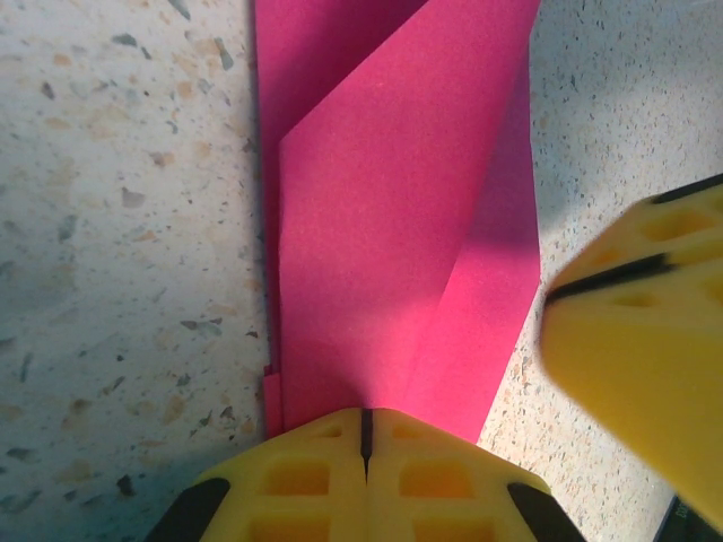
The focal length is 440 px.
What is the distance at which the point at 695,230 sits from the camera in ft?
0.27

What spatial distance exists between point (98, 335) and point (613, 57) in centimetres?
20.5

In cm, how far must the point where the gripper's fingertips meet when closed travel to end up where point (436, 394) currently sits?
2.5

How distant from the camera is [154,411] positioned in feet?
0.22

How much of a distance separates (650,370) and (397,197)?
4.9 cm

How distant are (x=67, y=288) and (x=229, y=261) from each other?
0.078ft

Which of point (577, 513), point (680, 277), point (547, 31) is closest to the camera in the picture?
point (680, 277)

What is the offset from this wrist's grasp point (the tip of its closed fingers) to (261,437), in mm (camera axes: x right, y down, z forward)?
(-20, -3, -12)

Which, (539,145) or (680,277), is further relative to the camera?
(539,145)

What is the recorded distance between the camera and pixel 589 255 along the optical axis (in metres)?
0.09

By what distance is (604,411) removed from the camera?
2.81 inches

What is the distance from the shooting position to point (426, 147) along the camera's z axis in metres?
0.08

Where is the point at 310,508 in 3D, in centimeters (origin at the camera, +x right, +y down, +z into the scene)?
(-0.7, 3.2, 5.8)

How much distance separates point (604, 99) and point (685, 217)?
4.42 inches

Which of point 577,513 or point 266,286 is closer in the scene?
point 266,286

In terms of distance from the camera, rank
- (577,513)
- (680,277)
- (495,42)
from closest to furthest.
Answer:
1. (680,277)
2. (495,42)
3. (577,513)

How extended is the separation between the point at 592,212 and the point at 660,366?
0.13 m

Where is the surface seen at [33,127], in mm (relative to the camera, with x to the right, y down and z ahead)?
(-41, -18, 55)

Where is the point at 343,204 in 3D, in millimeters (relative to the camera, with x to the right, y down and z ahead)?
(-3, -12, 77)

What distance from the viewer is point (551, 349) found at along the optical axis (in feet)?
0.25

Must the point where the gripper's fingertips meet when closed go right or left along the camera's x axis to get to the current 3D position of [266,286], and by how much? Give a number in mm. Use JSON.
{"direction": "left", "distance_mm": 18}

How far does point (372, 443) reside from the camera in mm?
74

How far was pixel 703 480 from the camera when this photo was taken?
0.06m

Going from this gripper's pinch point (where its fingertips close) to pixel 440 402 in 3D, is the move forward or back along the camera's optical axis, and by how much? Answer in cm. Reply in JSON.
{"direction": "forward", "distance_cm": 1.9}

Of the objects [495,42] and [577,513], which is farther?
[577,513]

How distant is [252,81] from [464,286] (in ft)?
0.23

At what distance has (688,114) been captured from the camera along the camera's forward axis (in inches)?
10.27
